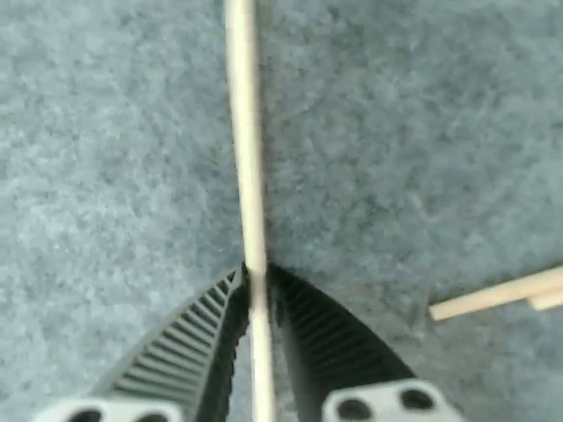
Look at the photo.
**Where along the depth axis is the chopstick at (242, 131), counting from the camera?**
10.6 centimeters.

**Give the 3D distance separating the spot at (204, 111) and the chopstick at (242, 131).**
1.3 centimeters.

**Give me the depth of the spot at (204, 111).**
10.9 centimeters.

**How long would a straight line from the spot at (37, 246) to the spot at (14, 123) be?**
3.6 centimeters.

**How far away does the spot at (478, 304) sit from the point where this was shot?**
12.3 centimeters.

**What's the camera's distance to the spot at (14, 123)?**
10.9 centimeters.

